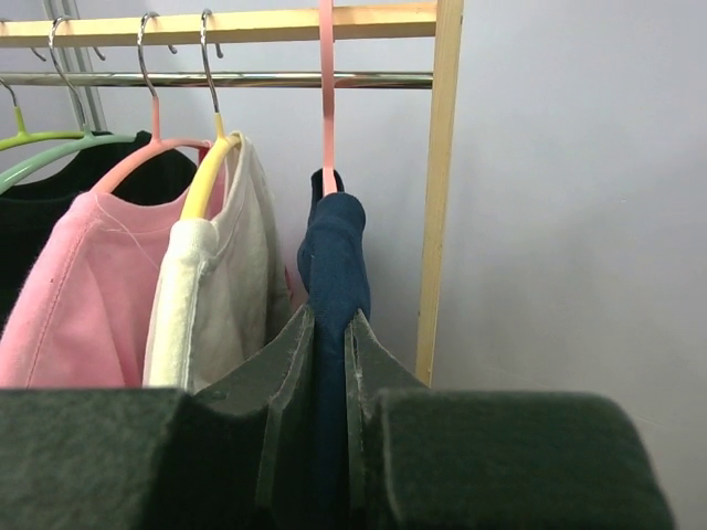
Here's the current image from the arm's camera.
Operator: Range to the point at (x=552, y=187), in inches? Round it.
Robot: 16 inches.
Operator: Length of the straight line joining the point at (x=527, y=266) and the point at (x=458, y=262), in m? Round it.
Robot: 0.07 meters.
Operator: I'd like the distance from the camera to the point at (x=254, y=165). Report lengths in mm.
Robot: 339 millimeters.
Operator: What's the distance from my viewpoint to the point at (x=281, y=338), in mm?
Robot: 112 millimeters.
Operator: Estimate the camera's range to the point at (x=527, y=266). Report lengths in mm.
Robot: 438 millimeters.
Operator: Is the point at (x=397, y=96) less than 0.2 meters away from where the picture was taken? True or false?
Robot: False.
